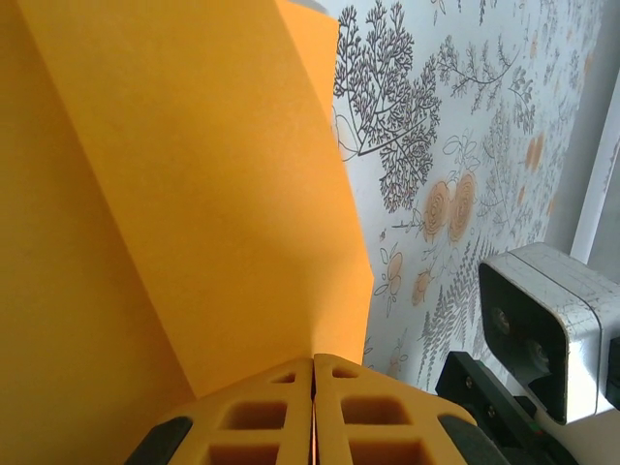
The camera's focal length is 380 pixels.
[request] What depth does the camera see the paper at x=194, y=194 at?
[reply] 7.1 cm
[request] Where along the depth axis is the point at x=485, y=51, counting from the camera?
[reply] 18.8 cm
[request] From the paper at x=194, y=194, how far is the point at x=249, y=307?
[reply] 2.9 cm
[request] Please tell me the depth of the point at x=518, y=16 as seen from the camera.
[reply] 21.8 cm
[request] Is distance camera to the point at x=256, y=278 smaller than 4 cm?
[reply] no
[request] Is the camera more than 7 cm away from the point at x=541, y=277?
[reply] yes
